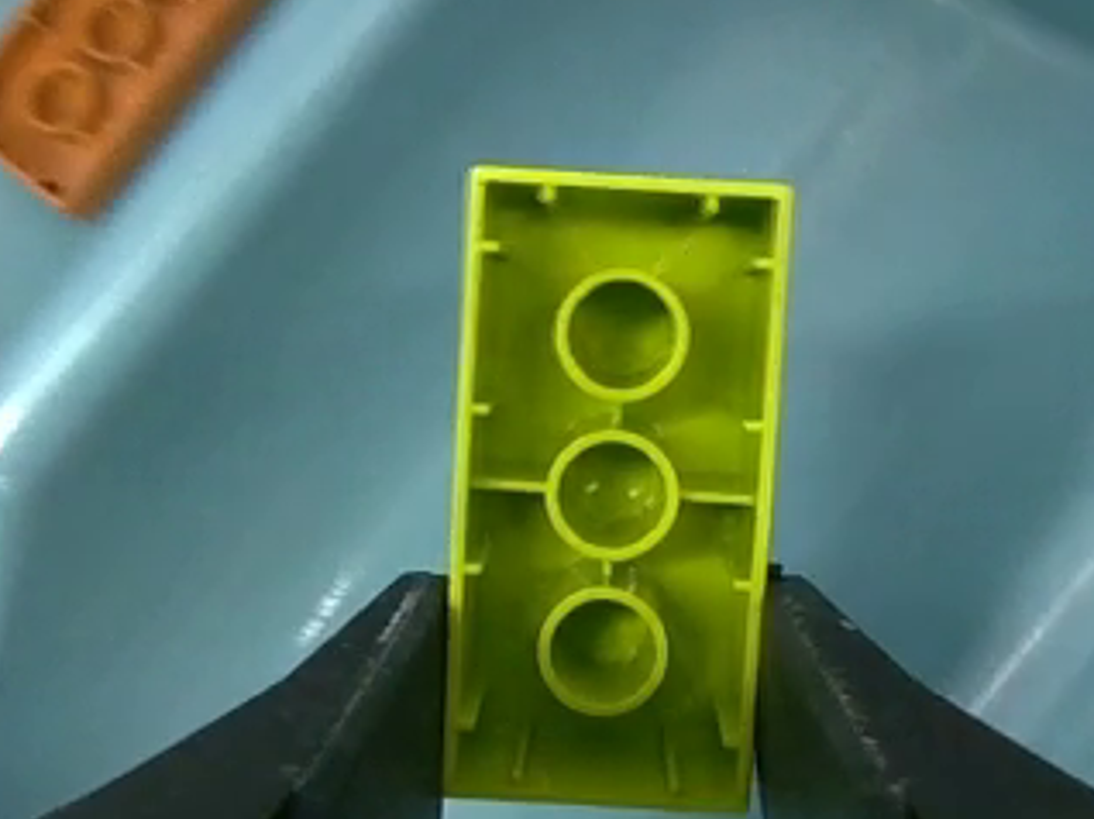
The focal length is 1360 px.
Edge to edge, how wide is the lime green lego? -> ~3.2 centimetres
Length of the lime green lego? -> ~6.4 centimetres
